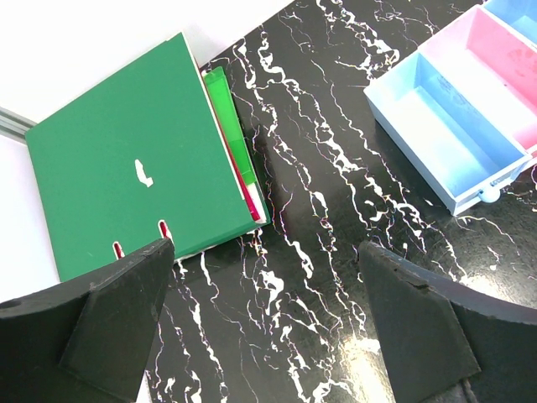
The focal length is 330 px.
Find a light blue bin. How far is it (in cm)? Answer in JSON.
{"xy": [463, 157], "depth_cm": 38.1}
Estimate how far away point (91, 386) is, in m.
0.084
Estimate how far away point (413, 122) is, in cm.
41.2
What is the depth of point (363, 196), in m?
0.423
